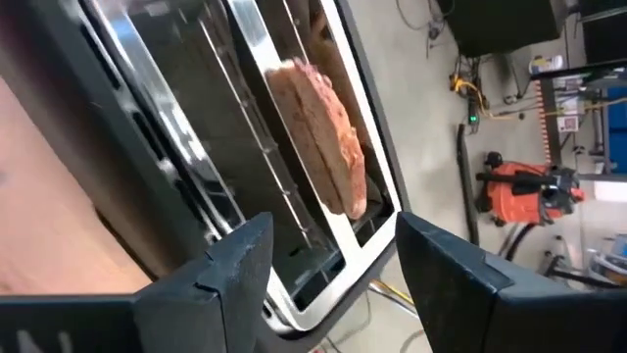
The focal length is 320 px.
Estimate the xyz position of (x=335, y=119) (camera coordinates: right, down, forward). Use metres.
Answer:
(0.013, -0.025, 0.138)

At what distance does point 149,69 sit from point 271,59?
1.91 inches

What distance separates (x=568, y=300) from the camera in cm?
4.6

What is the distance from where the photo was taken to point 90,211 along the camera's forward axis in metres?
0.245

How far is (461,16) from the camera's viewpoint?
6.950ft

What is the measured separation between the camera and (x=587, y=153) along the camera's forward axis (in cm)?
398.9

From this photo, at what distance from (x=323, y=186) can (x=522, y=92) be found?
3.568 metres

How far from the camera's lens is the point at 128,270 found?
0.866 ft

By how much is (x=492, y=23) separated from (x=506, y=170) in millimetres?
1219

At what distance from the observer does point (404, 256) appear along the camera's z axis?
9.9cm

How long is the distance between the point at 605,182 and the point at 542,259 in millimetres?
1255

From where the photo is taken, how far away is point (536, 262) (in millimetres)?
3837

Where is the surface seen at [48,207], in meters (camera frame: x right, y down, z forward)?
(-0.187, 0.022, 0.229)

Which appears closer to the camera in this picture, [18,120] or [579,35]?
[18,120]

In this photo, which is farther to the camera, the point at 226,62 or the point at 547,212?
the point at 547,212

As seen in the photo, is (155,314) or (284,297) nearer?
(155,314)

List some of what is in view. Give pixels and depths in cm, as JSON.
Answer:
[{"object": "brown toast slice", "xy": [318, 137], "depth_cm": 14.1}]

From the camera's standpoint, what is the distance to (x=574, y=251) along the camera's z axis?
4213 millimetres
